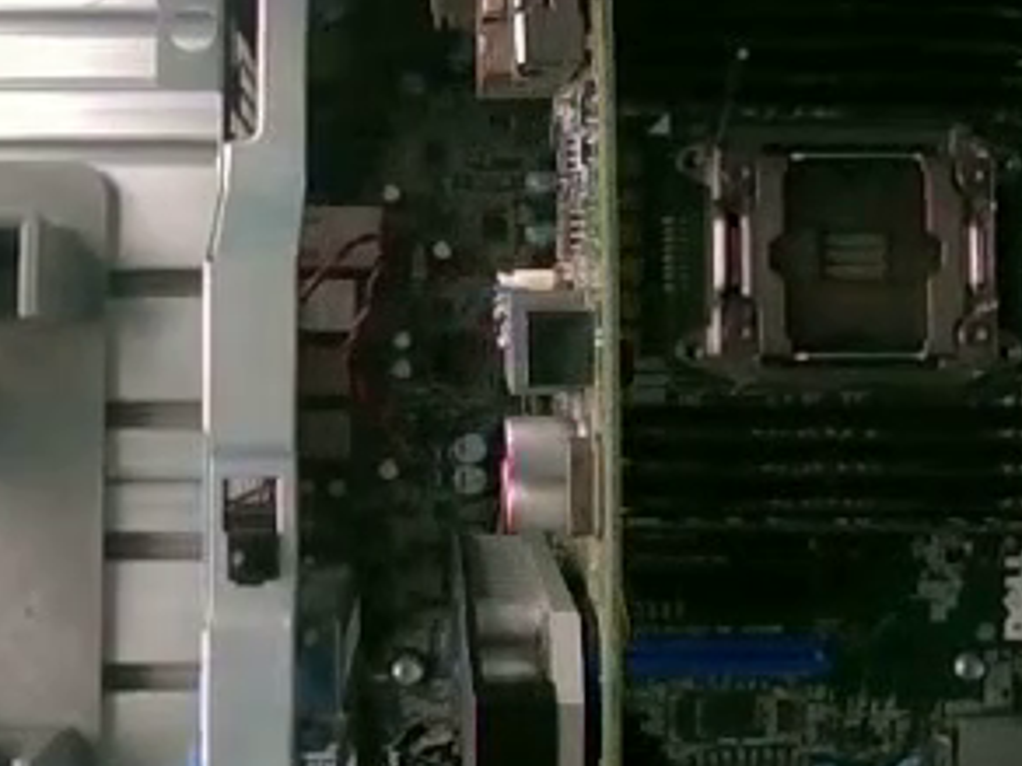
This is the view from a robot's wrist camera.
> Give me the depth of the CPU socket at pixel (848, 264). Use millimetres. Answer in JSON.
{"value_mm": 404}
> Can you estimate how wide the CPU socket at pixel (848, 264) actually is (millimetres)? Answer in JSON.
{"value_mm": 84}
